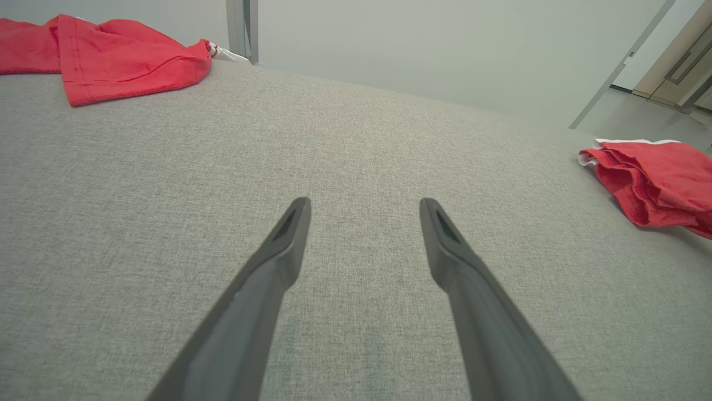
The estimated depth of the surface at (82, 243) from the camera is 149mm.
For the surface at (330, 346) versus the surface at (615, 290), closer to the camera is the surface at (330, 346).
In camera coordinates, the surface at (568, 185) has a depth of 305mm.
From where the picture was taken, the surface at (59, 151) is about 187mm away.
In camera coordinates, the surface at (67, 157) has a depth of 184mm.
The surface at (65, 135) lies at roughly 198mm from the camera.
